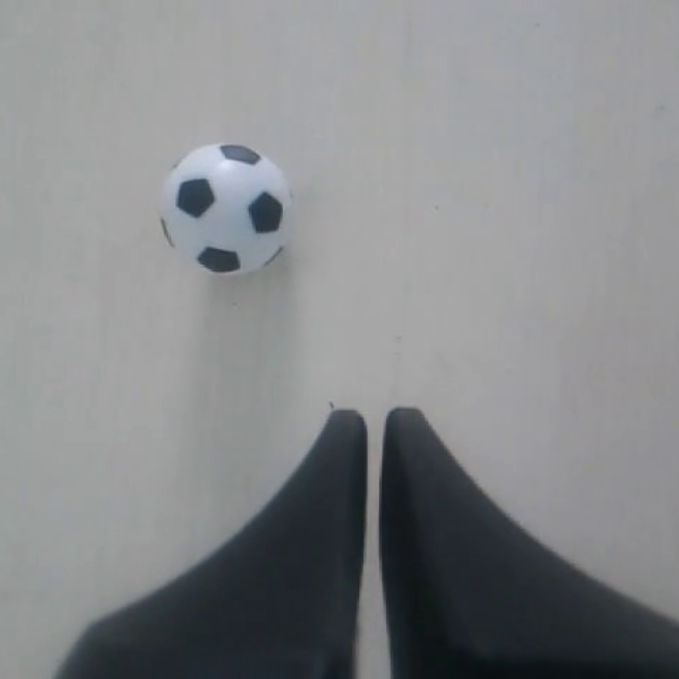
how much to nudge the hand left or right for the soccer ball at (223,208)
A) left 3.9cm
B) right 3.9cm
A) left 3.9cm
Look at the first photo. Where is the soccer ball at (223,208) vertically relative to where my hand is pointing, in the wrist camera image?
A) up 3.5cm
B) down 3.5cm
A) up 3.5cm
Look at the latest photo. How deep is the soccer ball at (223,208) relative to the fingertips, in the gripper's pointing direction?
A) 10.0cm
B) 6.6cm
B) 6.6cm
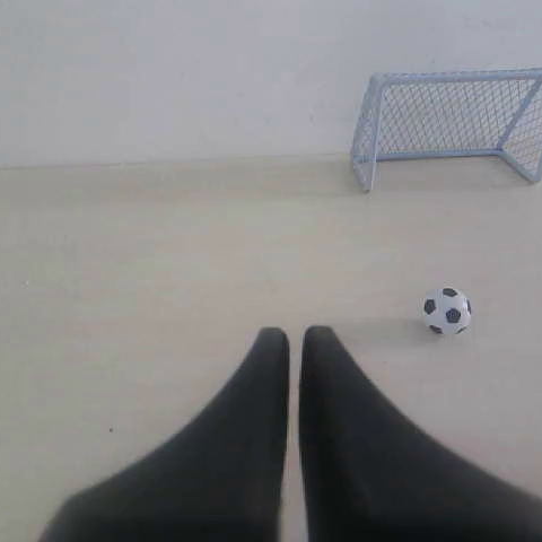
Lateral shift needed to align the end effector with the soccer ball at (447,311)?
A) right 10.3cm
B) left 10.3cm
A) right 10.3cm
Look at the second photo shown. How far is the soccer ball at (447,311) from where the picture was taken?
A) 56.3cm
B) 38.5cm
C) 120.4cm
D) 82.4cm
B) 38.5cm
